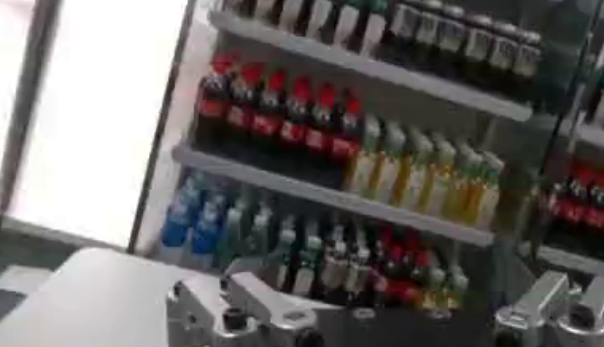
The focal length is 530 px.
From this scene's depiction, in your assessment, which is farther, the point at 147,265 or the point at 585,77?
the point at 585,77

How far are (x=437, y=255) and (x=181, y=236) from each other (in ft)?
2.43

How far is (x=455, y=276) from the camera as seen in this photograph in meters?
1.46

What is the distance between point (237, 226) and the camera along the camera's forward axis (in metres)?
1.40

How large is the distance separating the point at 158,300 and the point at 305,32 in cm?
93.7

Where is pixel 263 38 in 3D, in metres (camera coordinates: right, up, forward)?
(-0.096, 0.342, 1.330)

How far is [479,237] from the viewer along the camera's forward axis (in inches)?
55.03

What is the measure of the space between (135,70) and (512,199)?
4.492ft

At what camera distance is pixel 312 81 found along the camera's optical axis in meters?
1.56

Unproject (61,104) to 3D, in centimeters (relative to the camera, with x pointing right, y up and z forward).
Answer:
(-86.1, 25.4, 198.2)

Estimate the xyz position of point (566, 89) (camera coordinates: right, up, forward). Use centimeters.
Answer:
(65.9, 20.6, 122.8)

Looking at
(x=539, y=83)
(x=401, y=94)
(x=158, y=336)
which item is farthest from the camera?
(x=401, y=94)

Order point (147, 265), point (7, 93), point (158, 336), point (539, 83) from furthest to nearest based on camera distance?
point (7, 93) > point (539, 83) > point (147, 265) > point (158, 336)

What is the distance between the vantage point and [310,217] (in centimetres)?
157.3

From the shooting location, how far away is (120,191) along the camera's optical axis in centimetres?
204.6

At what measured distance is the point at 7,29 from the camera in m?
1.95

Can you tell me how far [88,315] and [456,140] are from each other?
120.2 centimetres

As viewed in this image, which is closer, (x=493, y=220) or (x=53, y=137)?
(x=493, y=220)

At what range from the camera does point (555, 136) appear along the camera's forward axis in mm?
1242

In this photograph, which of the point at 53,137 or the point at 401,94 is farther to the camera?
the point at 53,137

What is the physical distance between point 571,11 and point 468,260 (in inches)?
29.99

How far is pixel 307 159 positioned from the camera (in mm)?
1410

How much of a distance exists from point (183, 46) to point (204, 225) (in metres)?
0.46
